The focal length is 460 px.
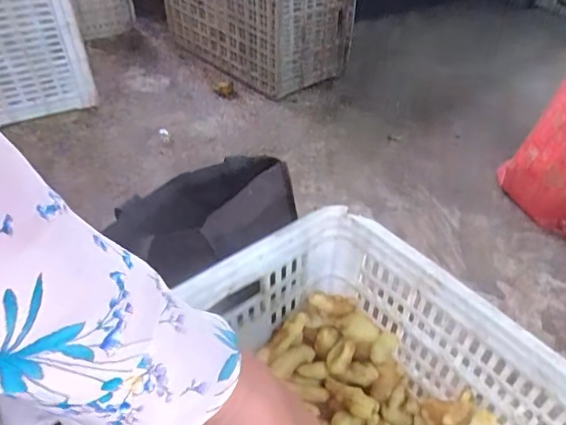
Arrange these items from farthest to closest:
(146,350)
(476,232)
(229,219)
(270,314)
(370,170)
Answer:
(370,170) → (476,232) → (270,314) → (229,219) → (146,350)

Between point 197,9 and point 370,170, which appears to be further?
point 197,9

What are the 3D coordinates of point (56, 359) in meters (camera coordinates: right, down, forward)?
(-0.100, 0.067, 0.224)

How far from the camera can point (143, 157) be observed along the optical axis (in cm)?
108.0

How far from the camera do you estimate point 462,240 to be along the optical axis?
2.887 ft

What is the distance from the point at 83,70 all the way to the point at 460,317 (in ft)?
3.197

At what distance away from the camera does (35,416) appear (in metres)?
0.294

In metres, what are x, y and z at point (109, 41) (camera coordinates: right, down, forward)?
(-0.463, -0.465, 1.352)

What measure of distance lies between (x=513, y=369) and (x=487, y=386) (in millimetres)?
62

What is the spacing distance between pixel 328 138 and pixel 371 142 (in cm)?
10.8

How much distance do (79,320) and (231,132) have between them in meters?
0.938

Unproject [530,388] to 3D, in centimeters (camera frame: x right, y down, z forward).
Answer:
(25.2, 17.9, 43.5)

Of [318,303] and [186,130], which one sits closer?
[318,303]

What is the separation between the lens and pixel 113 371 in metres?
0.240

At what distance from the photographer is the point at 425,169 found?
1.040 m

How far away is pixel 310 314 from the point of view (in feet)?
2.024

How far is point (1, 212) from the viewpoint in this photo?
0.200 m

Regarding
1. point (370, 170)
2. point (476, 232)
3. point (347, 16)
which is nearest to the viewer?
point (476, 232)

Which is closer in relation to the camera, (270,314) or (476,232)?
(270,314)

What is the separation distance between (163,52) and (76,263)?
4.054 ft

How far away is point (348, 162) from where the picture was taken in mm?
1084

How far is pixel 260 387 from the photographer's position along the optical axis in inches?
12.22

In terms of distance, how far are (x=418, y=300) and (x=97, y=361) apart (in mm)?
376
